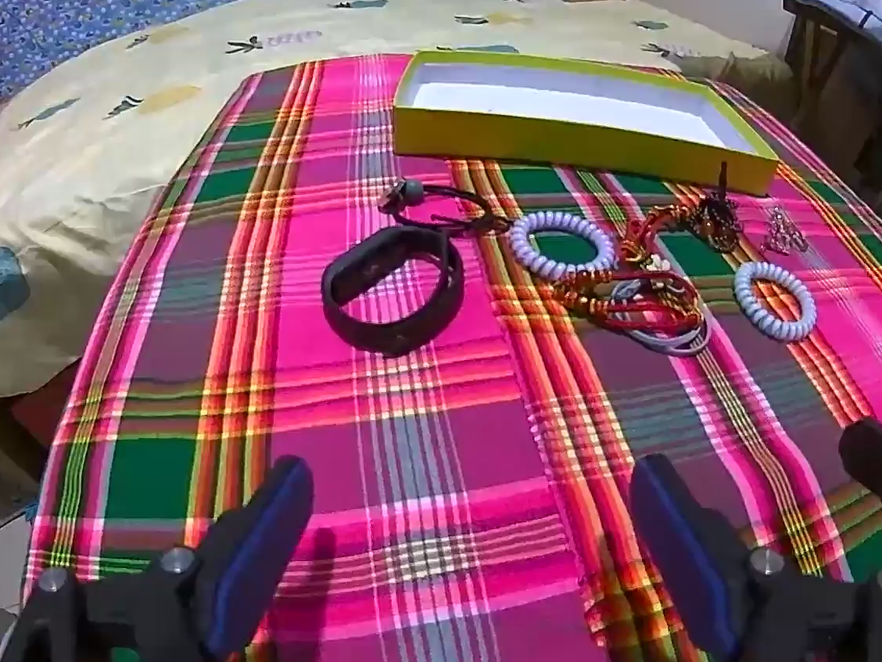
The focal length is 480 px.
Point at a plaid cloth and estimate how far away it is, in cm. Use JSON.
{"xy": [474, 633], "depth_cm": 12.0}
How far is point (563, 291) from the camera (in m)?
0.21
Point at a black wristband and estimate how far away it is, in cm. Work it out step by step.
Pixel: (369, 262)
Edge pixels: (332, 328), (458, 253)
Size in pixels = sqrt((458 - 332)^2 + (328 - 253)^2) = 147 px
Physical size ≈ 6.4 cm
Depth = focal length * physical size / size in pixels = 480 * 6.4 / 147 = 20.9 cm
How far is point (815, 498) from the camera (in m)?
0.15
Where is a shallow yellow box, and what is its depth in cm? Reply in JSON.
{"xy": [643, 113], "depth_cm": 38.0}
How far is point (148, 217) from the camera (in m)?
0.25
